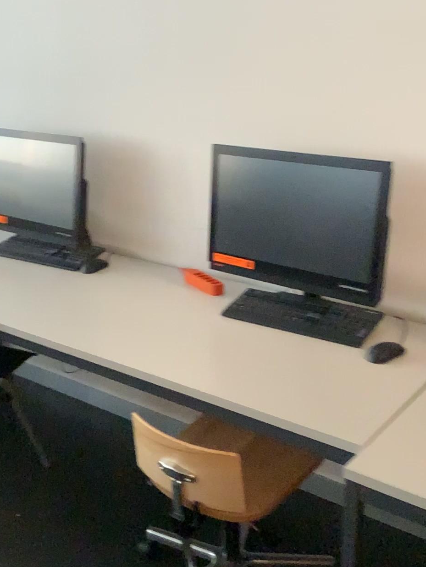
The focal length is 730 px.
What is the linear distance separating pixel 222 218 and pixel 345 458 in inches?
36.9

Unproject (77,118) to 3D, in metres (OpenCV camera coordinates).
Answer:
(-0.51, -0.63, 2.78)

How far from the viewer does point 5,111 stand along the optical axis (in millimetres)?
3039

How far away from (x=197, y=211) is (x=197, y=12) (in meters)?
0.65

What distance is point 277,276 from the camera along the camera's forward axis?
2311 mm

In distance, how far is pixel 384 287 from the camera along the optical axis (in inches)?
86.8

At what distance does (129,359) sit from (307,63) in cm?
101

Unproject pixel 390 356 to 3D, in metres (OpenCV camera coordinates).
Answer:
(0.47, 0.19, 1.93)

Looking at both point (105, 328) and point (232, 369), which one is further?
point (105, 328)

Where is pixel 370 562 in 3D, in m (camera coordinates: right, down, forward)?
(0.48, 0.85, 2.25)

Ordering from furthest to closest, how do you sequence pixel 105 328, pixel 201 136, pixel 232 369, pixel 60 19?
pixel 60 19 > pixel 201 136 > pixel 105 328 > pixel 232 369

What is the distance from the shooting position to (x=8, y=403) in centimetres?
287

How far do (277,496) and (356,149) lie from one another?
3.29 ft

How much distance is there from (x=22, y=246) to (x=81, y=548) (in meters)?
1.17

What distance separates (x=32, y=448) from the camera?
108 inches

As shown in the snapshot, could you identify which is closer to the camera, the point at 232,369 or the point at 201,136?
the point at 232,369

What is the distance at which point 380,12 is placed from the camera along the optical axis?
1.97 metres

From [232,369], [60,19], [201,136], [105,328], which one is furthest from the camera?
[60,19]

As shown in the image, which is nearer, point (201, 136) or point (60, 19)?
point (201, 136)

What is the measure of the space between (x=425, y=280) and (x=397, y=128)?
44cm

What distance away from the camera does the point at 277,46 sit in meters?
2.19

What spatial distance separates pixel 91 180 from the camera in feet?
9.26

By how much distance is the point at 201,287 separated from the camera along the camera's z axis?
7.89 ft
